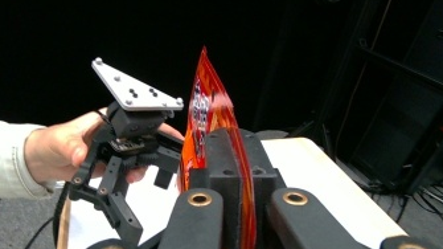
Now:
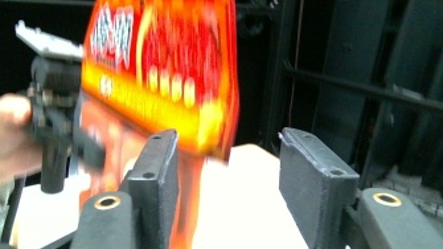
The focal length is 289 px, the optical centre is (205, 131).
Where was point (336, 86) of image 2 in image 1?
[416, 81]
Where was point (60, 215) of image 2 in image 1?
hidden
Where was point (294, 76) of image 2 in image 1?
[367, 57]
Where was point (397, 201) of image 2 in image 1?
on the gripper
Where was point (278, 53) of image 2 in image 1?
[355, 29]
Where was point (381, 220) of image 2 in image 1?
on the gripper
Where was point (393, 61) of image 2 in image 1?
out of view
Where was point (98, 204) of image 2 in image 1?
on the gripper
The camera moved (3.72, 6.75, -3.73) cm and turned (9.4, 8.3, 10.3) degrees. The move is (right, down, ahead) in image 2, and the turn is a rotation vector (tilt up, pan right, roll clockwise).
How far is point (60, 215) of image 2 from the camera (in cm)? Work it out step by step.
Same point in image 1: hidden, so can't triangulate
Depth ~ 48.8 cm
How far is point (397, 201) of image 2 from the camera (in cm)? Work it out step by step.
Same point in image 1: it moves with the camera, so can't triangulate
Depth ~ 6.5 cm
